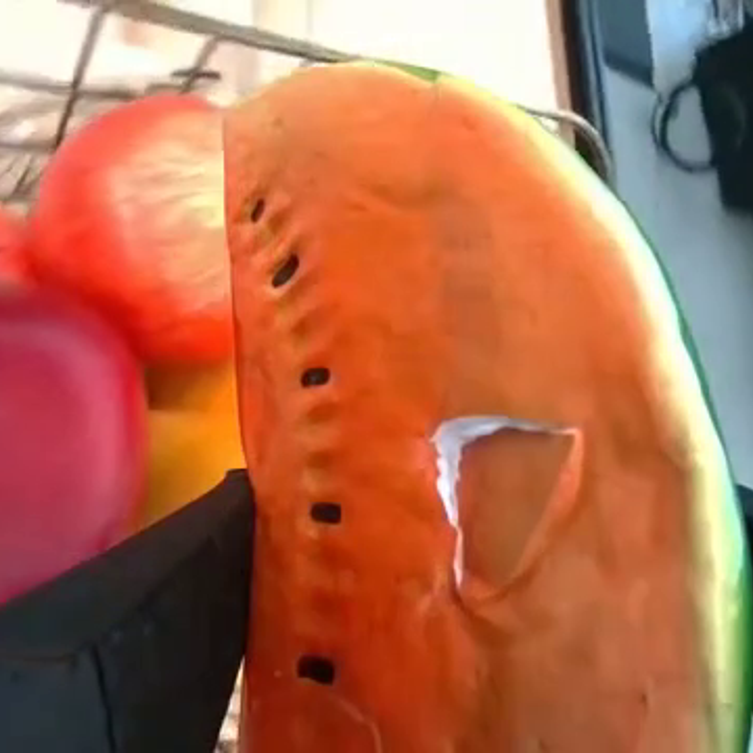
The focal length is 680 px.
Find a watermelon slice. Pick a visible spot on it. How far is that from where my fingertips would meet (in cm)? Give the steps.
Where the fingertips would meet: at (484, 497), depth: about 10.9 cm
Watermelon slice: at (500, 572), depth: about 7.9 cm
Ahead = object depth - fingertip depth = 7.9 - 10.9 = -3.0 cm
Right of the fingertips: about -0.1 cm
Down from the fingertips: about 0.4 cm
Total distance = sqrt(ahead^2 + right^2 + down^2) = sqrt((-3.0)^2 + (-0.1)^2 + 0.4^2) = 3.0 cm
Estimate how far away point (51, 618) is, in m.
0.061
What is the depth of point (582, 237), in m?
0.080
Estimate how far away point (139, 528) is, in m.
0.148
